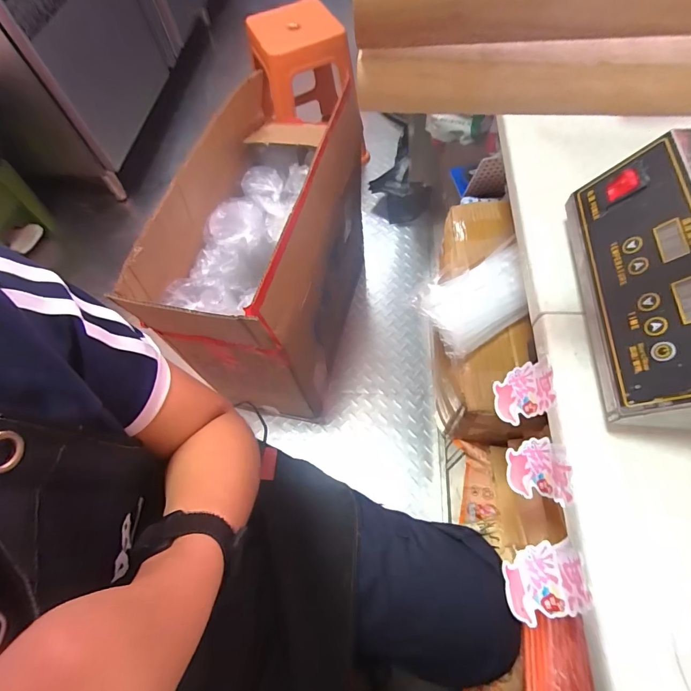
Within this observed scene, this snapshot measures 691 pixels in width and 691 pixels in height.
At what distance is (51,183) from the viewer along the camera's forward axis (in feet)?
4.47

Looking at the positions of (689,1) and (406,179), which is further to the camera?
(406,179)

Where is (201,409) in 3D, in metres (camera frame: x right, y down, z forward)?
(-0.129, 0.057, 0.342)

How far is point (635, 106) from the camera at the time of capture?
174 mm

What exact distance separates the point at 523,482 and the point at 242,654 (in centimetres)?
32.9

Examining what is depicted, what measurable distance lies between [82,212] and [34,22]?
562 mm

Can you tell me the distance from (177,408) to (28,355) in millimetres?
122

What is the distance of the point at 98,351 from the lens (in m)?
0.26

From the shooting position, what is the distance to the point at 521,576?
314 mm

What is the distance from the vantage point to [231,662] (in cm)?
38.2

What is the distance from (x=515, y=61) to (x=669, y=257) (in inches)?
8.07

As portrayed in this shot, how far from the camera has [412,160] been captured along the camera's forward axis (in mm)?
1468

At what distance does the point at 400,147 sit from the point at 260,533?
5.001ft

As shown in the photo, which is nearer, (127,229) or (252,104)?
(252,104)

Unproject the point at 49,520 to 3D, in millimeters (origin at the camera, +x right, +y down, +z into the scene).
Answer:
(-176, 104, 226)

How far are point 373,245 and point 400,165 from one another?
0.35 m

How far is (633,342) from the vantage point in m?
0.28

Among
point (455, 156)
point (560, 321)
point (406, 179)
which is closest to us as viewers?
point (560, 321)

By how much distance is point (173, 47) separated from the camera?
64.49 inches

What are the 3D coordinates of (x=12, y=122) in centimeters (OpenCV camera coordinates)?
(-105.5, -70.6, 120.8)

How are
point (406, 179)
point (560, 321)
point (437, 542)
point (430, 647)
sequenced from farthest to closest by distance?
point (406, 179)
point (437, 542)
point (430, 647)
point (560, 321)

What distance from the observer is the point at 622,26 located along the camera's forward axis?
0.488 ft

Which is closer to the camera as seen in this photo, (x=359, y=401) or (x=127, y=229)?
(x=359, y=401)
